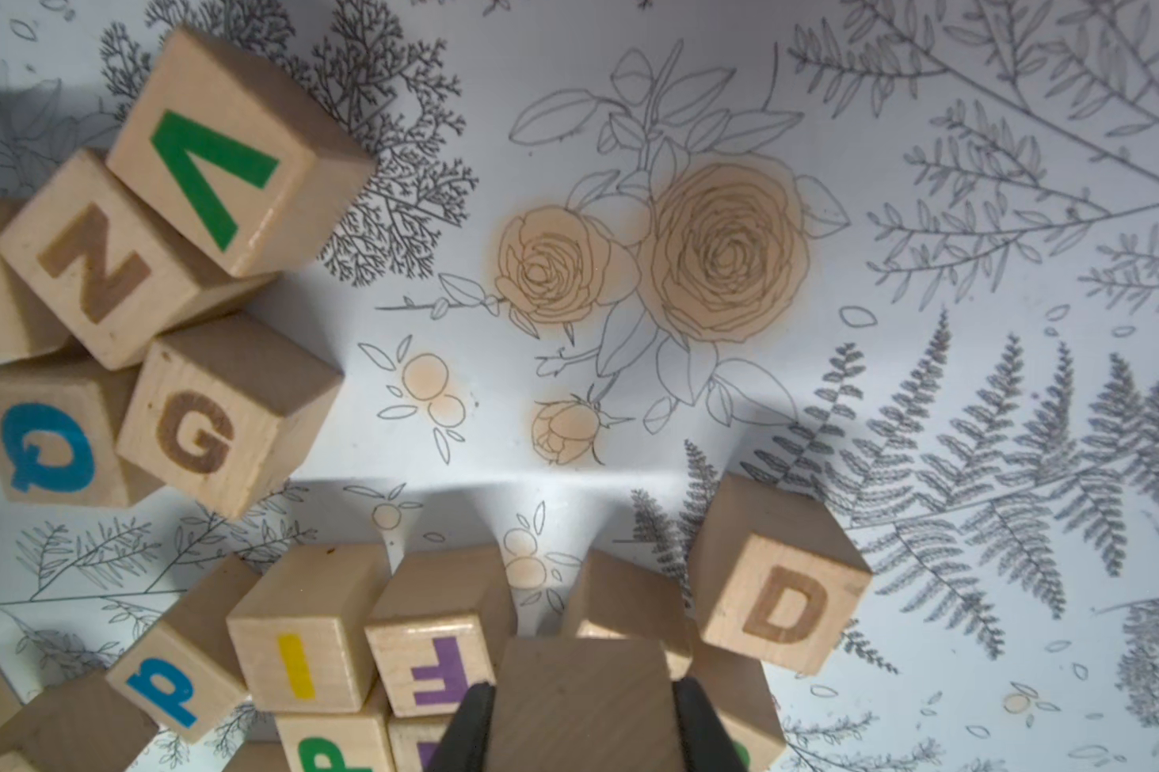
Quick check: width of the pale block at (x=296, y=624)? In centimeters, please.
~3.2 cm
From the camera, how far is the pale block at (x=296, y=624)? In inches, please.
~5.1 in
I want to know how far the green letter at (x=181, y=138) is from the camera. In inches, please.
~3.8 in
